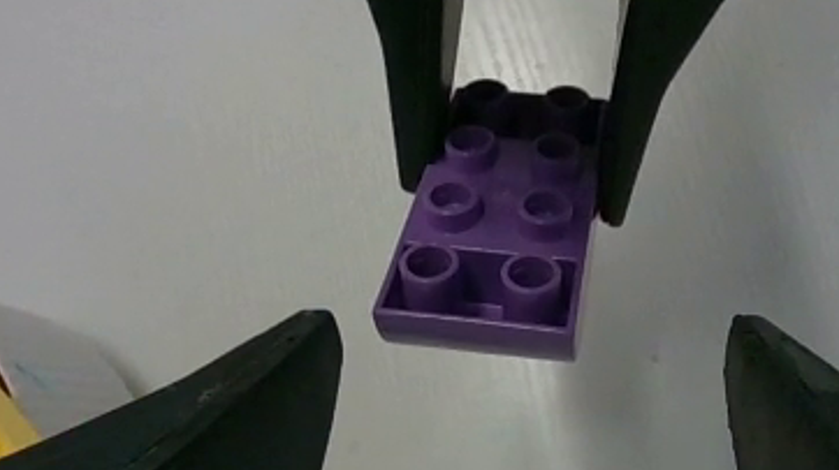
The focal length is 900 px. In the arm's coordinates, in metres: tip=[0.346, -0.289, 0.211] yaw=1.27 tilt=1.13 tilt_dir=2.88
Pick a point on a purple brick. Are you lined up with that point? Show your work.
Purple brick: at (487, 269)
Spot straight below the gripper: (518, 323)
Error right in the image ~ -0.005 m
Error up in the image ~ 0.008 m
Image right, in the arm's axes = (cos(yaw), sin(yaw)) = (cos(1.27), sin(1.27)) = (0.296, 0.955)
Image up, in the arm's axes = (-sin(yaw), cos(yaw)) = (-0.955, 0.296)
Move = error right * image right + error up * image up = -0.005 * (0.296, 0.955) + 0.008 * (-0.955, 0.296) = (-0.009, -0.002) m
Goal = tip + move = (0.346, -0.289) + (-0.009, -0.002) = (0.337, -0.291) m
Distance to move = sqrt((-0.009)**2 + (-0.002)**2) = 0.009 m
Lined up (within 0.02 m)? 0.009 < 0.02, so yes
